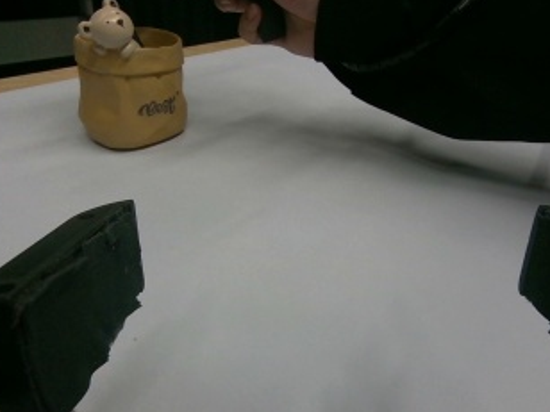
What's the distance to the surface at (502, 282) from the camera position in millimeters? No need to be exact. Use a full sentence.
=> The picture puts the surface at (502, 282) at a depth of 229 mm.
From this vantage point, how far off is the surface at (9, 218) in millimeters? No need to be exact. Use a full sentence.
=> The surface at (9, 218) is at a depth of 241 mm.
What depth would a depth sensor at the camera report for the surface at (472, 329) in millimeters? No need to be exact. Use a full sentence.
=> Seen from the camera, the surface at (472, 329) lies at a depth of 199 mm.
How far is the surface at (270, 232) from the surface at (472, 329) in millimeters? No need to be exact. Use a full sentence.
=> The vector from the surface at (270, 232) to the surface at (472, 329) has a length of 128 mm.
How far does the surface at (502, 282) sit from the surface at (9, 218) in millimeters? No need to be exact. Use a full sentence.
=> The vector from the surface at (9, 218) to the surface at (502, 282) has a length of 302 mm.
Find the depth of the surface at (549, 166). In millimeters, please. No need to be exact. Use a full sentence.
=> From where the picture was taken, the surface at (549, 166) is about 366 mm away.
distance camera the surface at (270, 232)
In millimeters, please. No need to be exact. Use a full sentence.
=> Looking through the camera, the surface at (270, 232) is about 250 mm away.
